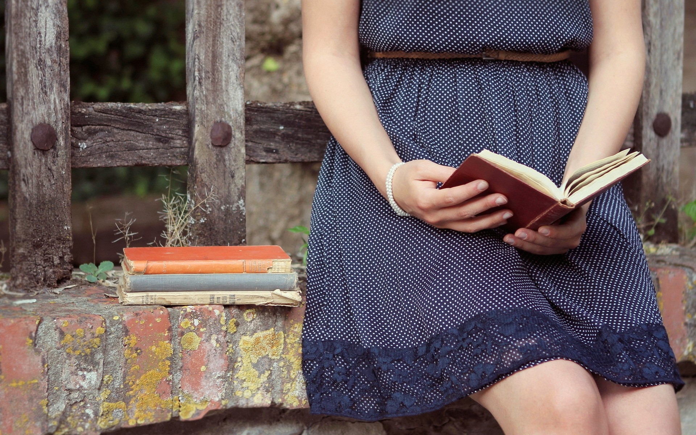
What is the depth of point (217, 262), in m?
2.053
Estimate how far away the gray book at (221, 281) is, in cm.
205.6
